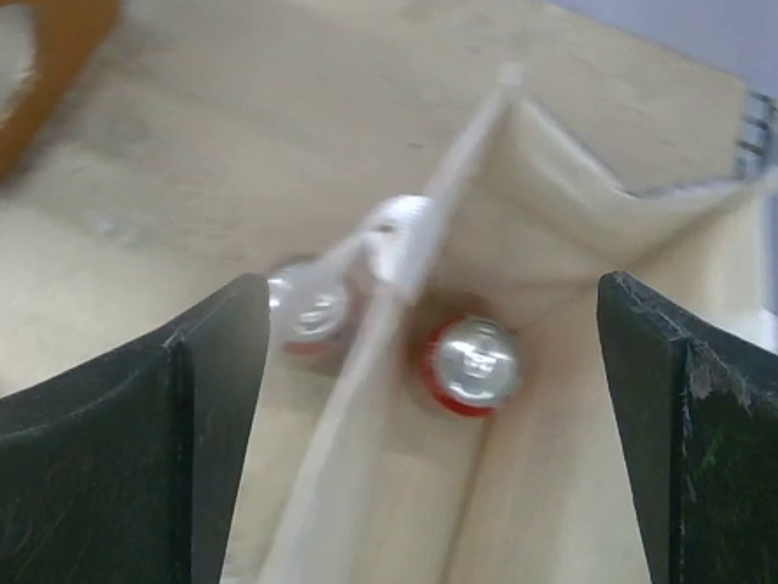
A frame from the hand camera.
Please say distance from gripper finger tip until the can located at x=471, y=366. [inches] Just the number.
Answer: 11.4
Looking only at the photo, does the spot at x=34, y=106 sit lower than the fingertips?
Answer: no
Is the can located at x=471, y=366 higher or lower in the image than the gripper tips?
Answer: lower
